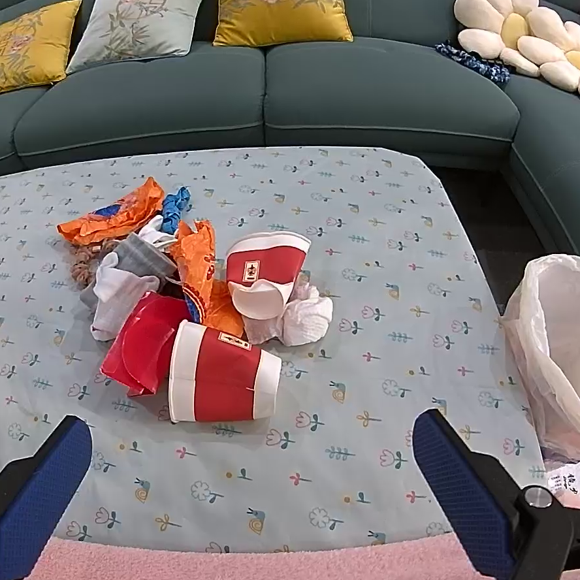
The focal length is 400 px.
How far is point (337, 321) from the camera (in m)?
0.39
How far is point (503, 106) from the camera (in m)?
0.83
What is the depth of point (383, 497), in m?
0.28
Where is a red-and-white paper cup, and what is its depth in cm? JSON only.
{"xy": [223, 379], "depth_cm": 31.2}
